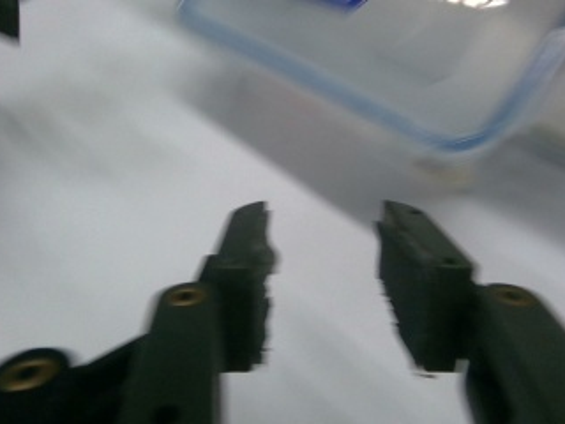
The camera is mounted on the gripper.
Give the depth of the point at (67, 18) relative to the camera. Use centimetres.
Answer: 37.3 cm.
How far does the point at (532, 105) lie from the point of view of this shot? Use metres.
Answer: 0.196 m.
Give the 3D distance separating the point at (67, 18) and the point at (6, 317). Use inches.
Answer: 11.8 in.
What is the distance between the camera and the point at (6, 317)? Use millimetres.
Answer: 209 mm.
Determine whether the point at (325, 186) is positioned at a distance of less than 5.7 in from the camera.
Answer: No.
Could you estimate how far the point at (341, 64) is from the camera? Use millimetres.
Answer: 257 mm.
